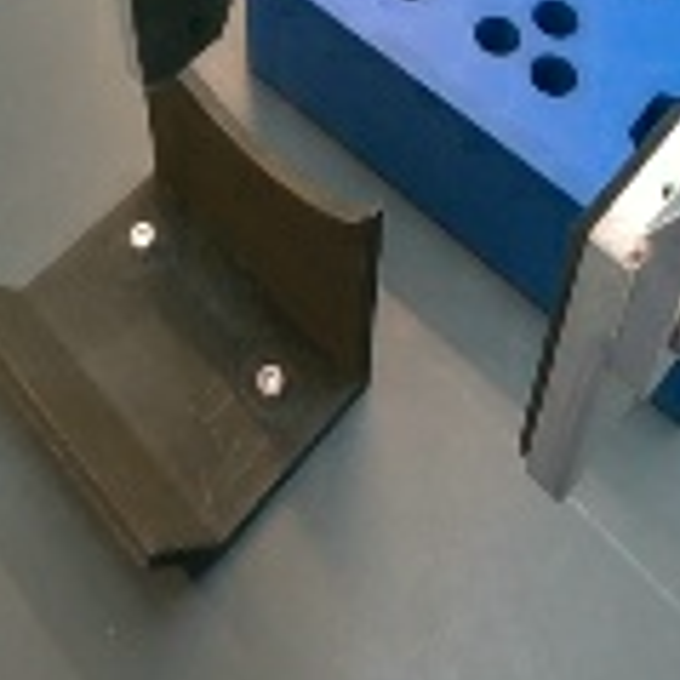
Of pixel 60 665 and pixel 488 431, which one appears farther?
pixel 488 431

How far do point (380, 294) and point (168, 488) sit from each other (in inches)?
4.24

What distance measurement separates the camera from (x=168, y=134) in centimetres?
35.4

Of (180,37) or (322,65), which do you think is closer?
(180,37)

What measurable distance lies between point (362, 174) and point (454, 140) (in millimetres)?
55

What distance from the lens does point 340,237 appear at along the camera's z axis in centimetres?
29.9

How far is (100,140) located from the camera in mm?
398

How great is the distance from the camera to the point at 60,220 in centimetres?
37.6

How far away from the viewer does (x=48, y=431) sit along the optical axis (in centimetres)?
28.6

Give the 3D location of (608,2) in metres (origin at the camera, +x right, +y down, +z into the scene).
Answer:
(0.110, -0.103, 0.372)

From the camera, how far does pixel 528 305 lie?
1.192 ft

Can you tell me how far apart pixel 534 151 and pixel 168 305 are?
145mm

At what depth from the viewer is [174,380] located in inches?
13.10

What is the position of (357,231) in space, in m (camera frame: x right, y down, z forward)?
(0.005, -0.026, 0.291)

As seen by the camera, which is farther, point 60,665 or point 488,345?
point 488,345

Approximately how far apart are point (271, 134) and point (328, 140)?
0.026 metres

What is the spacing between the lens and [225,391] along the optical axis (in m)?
0.331

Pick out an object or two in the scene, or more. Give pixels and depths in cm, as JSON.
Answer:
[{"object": "board", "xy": [460, 8], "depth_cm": 36.7}]
